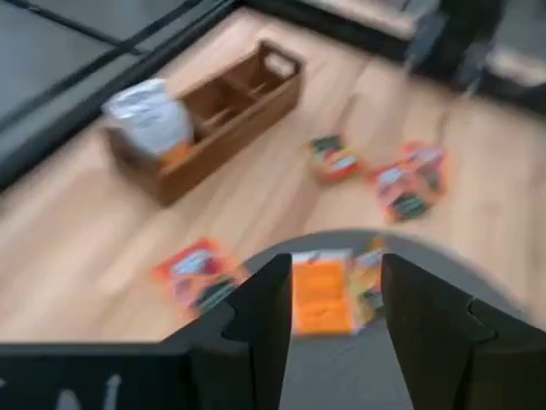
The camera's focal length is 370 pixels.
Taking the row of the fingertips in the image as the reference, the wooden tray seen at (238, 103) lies above it.
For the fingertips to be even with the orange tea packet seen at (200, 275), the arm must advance 198 mm.
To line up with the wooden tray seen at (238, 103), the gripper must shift left.
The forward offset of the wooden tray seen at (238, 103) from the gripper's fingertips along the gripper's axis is 371 mm.
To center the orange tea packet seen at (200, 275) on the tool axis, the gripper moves 107 mm left and 117 mm down.
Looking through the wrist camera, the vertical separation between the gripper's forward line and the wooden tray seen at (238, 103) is 23 mm up.
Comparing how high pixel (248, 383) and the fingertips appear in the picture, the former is lower.
